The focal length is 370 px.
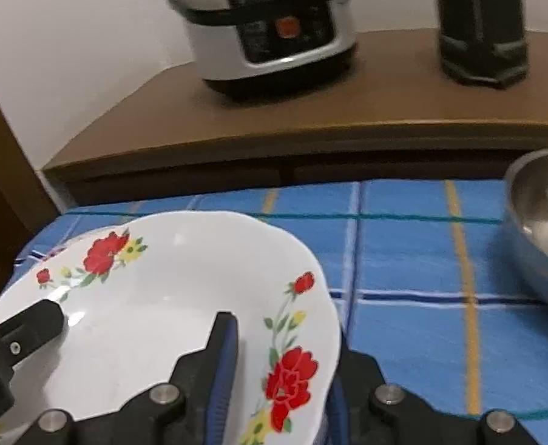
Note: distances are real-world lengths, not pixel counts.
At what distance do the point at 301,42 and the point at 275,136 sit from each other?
11.5 centimetres

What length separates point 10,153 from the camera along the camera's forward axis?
41.5 cm

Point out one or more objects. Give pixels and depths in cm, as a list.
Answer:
- blue checked tablecloth (526, 361): 16.7 cm
- rice cooker (266, 15): 34.2 cm
- brown cabinet (345, 119): 33.5 cm

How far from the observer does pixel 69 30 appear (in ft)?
1.623

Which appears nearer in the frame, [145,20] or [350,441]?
[350,441]

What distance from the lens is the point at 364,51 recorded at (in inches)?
19.85

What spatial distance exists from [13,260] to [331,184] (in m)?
0.566

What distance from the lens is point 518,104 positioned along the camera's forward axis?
29.3 centimetres

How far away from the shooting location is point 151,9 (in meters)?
0.670

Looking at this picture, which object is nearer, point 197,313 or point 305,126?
point 197,313

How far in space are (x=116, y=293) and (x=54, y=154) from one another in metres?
0.448

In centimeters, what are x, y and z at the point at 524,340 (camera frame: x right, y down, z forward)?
(15.0, 7.0, 17.7)

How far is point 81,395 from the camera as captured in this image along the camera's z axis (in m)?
0.128

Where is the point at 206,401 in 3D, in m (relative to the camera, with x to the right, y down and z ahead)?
(-0.016, 0.041, 0.077)

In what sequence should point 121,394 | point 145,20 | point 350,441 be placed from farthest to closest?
1. point 145,20
2. point 121,394
3. point 350,441

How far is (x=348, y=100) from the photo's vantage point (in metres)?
0.370

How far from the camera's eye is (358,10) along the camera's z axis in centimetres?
59.0

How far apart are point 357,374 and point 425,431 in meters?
0.026
